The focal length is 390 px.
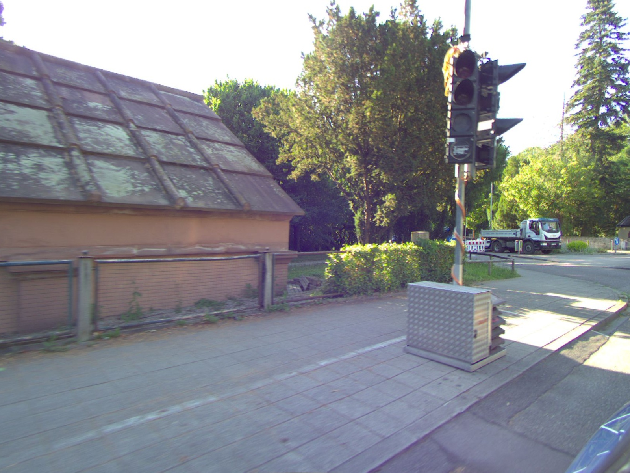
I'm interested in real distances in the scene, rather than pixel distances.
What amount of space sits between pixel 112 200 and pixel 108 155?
1358 millimetres

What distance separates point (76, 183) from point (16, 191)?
2.58 ft

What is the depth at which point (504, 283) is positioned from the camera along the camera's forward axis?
1072 centimetres

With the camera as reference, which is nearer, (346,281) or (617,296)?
(346,281)

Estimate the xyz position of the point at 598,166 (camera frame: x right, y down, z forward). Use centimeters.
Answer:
(3579, -858, 5076)

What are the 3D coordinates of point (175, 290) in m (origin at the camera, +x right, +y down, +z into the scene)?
(-2.37, 0.89, 6.59)

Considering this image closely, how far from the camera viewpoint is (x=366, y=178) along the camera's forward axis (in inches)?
384

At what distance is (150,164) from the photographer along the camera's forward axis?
674cm

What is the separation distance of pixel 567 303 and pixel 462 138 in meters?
5.51

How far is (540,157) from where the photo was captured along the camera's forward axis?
4339 centimetres

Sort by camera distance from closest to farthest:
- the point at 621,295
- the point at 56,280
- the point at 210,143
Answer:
the point at 56,280, the point at 210,143, the point at 621,295

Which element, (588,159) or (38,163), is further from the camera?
(588,159)

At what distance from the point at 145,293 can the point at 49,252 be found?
155 cm

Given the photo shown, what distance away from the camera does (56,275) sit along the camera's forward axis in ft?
17.1

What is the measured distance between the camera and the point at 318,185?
25.6 m

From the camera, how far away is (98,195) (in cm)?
529

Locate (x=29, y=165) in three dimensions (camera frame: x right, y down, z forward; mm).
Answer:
(-3929, -939, 5217)

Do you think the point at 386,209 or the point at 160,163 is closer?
the point at 160,163

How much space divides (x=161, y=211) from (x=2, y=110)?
2939mm

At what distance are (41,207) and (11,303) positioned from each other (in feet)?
4.20

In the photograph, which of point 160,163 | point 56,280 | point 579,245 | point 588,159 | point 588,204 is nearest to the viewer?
point 56,280

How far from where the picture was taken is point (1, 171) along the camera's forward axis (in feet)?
16.0

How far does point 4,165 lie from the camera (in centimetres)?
497
